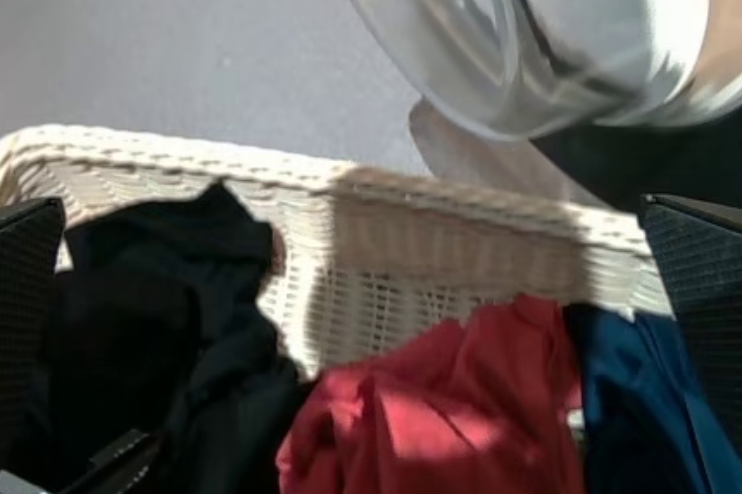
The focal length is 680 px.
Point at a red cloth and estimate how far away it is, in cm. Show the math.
Location: (428, 455)
Opposite edges: (280, 476), (568, 430)
Size in the image = sqrt((568 - 280)^2 + (476 - 430)^2) = 292 px
Actual size ≈ 11.7 cm
Distance from the camera = focal length * actual size / size in the image = 680 * 11.7 / 292 = 27.2 cm
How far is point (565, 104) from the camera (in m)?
0.281
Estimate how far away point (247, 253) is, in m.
0.332
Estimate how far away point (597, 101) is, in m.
0.278
